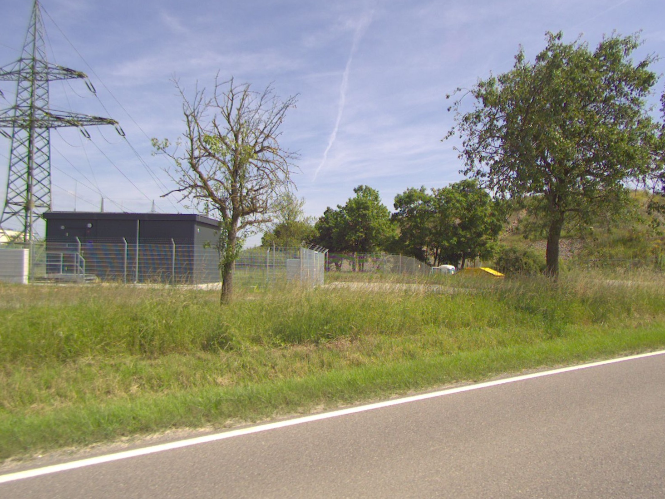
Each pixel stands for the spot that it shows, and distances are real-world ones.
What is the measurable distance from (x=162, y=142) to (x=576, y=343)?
807 centimetres

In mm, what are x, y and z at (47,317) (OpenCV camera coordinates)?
(-3872, 883, 5909)

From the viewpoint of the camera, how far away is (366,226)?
2656 inches

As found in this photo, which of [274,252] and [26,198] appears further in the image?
[26,198]

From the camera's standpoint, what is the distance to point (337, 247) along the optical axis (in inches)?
2690

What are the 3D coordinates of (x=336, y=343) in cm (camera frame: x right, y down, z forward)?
(6, 155, 761)

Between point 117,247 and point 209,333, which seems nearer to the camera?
point 209,333

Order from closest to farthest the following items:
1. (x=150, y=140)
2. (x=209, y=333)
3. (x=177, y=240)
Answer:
(x=209, y=333) < (x=150, y=140) < (x=177, y=240)

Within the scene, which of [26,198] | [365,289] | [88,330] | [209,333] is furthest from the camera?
[26,198]

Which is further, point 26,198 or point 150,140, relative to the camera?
point 26,198

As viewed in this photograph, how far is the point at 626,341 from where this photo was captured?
8751 millimetres

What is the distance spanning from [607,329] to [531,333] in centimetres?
215

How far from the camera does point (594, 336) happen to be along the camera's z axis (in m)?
8.86

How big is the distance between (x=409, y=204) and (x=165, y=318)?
53.1 meters

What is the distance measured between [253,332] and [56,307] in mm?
2922

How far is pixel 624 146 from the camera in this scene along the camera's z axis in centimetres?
1220

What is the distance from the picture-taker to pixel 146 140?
294 inches

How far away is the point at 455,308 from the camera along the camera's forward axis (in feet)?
31.5

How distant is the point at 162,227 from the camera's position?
2421 cm

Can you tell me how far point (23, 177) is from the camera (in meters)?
38.1

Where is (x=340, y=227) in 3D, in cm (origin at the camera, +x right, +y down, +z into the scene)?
(110, -309, 6613)

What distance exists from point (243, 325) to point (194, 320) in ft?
2.82

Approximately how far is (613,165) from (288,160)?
8792 millimetres
